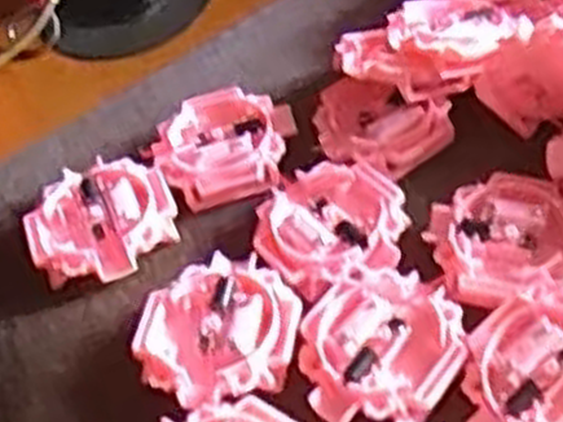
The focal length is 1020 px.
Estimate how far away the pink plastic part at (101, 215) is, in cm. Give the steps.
Opposite edges: (22, 223), (177, 223)
Real span ≈ 5.8 cm
Span in the image = 177 - 22 = 155 px
Distance from the camera = focal length * real span / span in the image = 1020 * 5.8 / 155 = 38.2 cm
